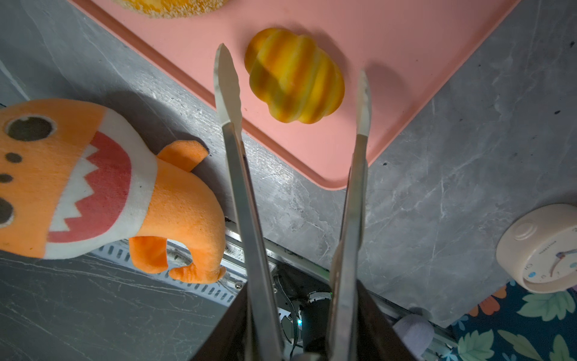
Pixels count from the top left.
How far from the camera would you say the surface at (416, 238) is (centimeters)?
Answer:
29.5 centimetres
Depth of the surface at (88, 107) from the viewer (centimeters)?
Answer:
17.0 centimetres
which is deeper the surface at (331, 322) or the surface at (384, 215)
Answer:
the surface at (384, 215)
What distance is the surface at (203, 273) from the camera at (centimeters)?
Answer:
22.9 centimetres
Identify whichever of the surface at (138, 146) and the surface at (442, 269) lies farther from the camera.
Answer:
the surface at (442, 269)
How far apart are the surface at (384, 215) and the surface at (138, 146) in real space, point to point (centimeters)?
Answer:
28.7 centimetres
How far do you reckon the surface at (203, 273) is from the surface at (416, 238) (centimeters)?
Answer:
28.6 centimetres
